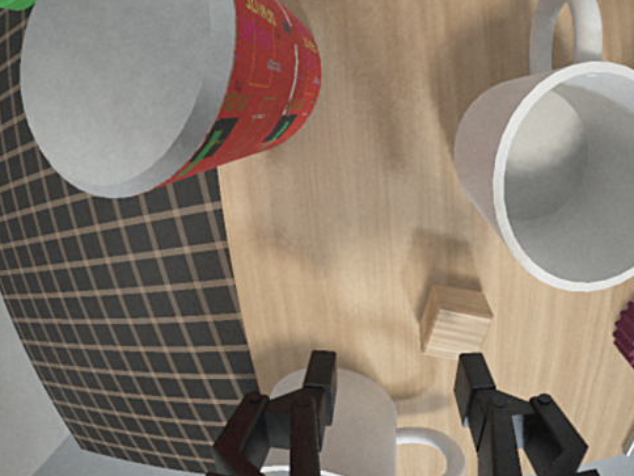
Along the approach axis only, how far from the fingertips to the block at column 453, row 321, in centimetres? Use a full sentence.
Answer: The remaining forward travel before the fingers are even with the block at column 453, row 321 is 3.8 cm.
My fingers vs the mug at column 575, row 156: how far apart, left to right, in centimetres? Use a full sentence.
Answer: The arm's lateral step to align the jaws with the mug at column 575, row 156 is 9.0 cm to the right.
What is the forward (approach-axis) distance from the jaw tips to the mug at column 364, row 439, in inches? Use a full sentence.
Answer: Only counting the approach direction, the mug at column 364, row 439 is forward of the fingertip plane by 0.7 in.
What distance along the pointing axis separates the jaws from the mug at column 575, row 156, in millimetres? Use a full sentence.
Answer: Along the tool axis, the mug at column 575, row 156 sits beyond the tool tip by 57 mm.
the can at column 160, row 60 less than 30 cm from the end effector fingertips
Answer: yep
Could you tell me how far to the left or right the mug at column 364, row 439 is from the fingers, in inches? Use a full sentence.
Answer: Seen from the wrist camera, the mug at column 364, row 439 is offset from the fingertips by 0.5 in to the left.
